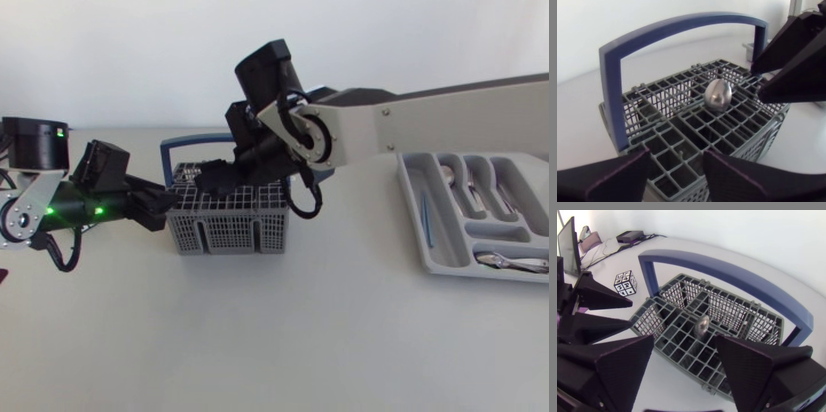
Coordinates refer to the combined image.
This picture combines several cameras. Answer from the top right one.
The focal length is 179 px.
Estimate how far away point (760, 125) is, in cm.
18.0
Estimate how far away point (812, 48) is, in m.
0.08
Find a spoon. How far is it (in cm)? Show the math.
Position in the image: (716, 93)
Opposite edges: (718, 79), (718, 111)
Size in pixels = 111 - 79 = 32 px
Actual size ≈ 3.4 cm
Depth = focal length × actual size / size in pixels = 179 × 3.4 / 32 = 19.0 cm
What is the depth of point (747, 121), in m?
0.18
